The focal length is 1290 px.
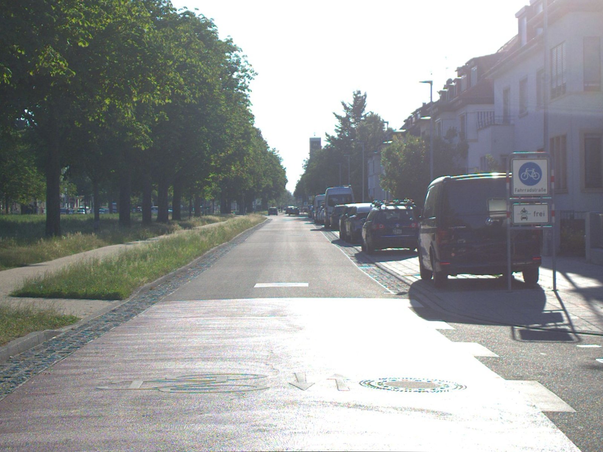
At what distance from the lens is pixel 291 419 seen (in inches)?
334

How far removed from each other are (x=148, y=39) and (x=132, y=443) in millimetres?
28147

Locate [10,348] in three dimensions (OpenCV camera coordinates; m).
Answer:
(-2.78, 1.16, 12.36)

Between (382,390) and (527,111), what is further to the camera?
(527,111)

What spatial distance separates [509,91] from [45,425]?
5331cm

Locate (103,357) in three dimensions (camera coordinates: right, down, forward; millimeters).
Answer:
(-1841, 1215, 12008)

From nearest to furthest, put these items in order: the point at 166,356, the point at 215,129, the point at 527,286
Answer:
the point at 166,356 → the point at 527,286 → the point at 215,129

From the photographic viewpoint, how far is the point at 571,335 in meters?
15.3

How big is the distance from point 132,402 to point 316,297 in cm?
1097

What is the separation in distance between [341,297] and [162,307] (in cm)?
294

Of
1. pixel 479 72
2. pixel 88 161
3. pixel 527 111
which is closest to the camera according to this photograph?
pixel 88 161

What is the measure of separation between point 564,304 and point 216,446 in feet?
37.8

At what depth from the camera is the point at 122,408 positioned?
9062 mm

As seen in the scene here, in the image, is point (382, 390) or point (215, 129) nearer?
point (382, 390)

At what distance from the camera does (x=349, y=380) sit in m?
10.3

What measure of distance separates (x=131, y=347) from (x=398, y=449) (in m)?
5.74

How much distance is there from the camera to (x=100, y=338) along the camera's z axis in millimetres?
14163

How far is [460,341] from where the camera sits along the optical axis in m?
14.1

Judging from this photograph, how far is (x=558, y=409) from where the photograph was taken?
910 cm

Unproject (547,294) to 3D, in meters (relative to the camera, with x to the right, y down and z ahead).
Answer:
(3.81, 1.05, 20.05)

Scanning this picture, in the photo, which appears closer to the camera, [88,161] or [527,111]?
[88,161]

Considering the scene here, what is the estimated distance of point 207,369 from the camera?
10.9m

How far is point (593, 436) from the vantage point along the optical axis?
8194 millimetres
